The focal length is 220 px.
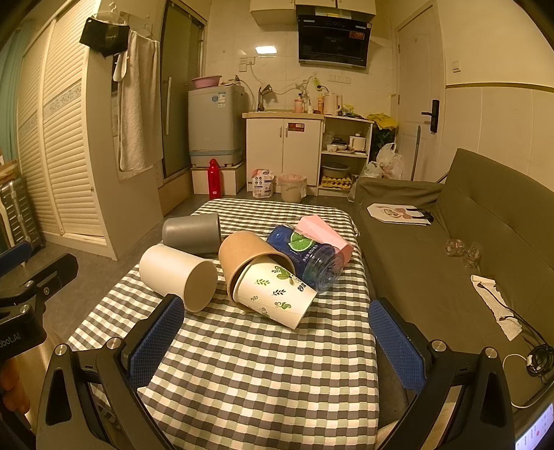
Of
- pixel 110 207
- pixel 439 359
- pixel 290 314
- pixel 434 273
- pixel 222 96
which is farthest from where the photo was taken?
pixel 222 96

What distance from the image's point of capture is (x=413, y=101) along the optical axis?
1491 mm

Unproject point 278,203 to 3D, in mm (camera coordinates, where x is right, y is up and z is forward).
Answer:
(5, 59, 613)

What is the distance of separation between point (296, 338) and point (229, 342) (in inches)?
3.09

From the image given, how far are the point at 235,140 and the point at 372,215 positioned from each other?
1499 millimetres

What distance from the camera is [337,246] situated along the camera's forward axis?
33.0 cm

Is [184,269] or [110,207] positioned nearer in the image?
[184,269]

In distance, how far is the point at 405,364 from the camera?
0.063m

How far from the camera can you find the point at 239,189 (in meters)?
2.204

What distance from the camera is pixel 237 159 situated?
2105mm

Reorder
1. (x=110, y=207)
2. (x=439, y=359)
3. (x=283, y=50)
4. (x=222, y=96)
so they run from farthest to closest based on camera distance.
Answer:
(x=283, y=50), (x=222, y=96), (x=110, y=207), (x=439, y=359)

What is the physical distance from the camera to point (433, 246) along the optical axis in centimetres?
78.7

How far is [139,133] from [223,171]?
99.4 centimetres

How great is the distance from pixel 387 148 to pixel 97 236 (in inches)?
100.82

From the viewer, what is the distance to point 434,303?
0.513m

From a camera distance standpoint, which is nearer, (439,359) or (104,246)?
(439,359)

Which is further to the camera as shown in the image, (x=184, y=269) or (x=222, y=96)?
(x=222, y=96)

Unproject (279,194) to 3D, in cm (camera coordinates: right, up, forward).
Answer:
(2.1, 29.7, 213.0)

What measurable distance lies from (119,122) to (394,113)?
8.184 feet

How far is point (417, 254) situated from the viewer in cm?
73.5

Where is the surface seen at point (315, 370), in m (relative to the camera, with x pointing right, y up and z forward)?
(0.040, -0.153, 0.196)

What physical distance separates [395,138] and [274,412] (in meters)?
2.440

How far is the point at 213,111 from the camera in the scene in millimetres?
1794
